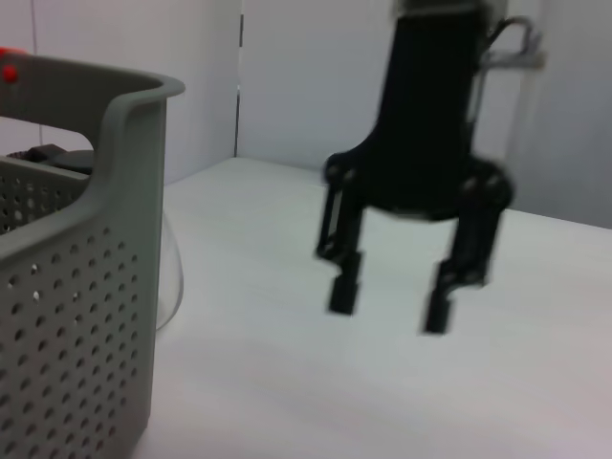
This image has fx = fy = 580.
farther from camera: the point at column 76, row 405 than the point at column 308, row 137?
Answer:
no
